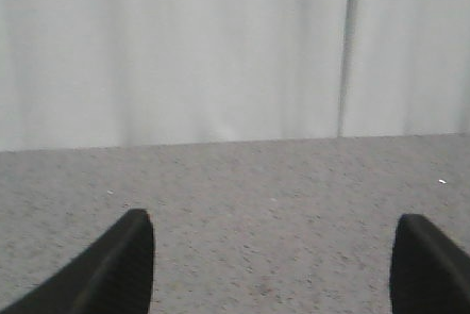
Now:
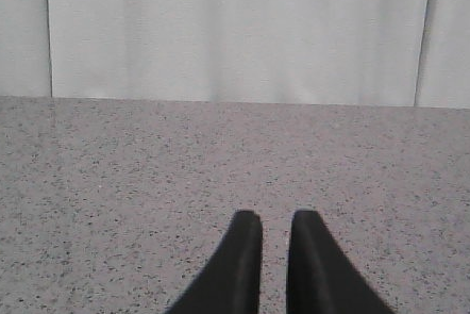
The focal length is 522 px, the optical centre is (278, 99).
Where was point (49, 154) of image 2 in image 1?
out of view
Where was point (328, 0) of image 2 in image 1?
[244, 35]
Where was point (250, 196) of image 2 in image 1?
[162, 274]
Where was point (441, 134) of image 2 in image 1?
[364, 170]
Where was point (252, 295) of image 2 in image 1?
on the gripper
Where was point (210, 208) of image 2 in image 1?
hidden
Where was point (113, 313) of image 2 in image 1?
out of view
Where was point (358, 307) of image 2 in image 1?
on the gripper
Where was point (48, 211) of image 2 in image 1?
out of view
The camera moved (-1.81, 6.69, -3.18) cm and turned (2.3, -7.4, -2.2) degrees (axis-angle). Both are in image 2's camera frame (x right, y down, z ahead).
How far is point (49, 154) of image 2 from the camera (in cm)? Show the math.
In image 1: out of view, so can't triangulate
Depth by eye ≈ 47.4 cm
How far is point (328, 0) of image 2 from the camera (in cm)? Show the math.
In image 1: (244, 35)
Lens distortion: small
Without the rotation = (244, 35) rotated by (-2.3, 7.4, 2.2) degrees = (314, 56)
Disparity in y = 56 − 0 = 56 px
Pixels from centre = 56 − 99 = -43 px
Depth = (focal length × move down − pixels from centre × move ahead) / disparity = (522 × 6.69 − (-43) × (-3.18)) / 56 = (3492.18 − 136.74) / 56 = 3355.44 / 56 = 59.9 cm
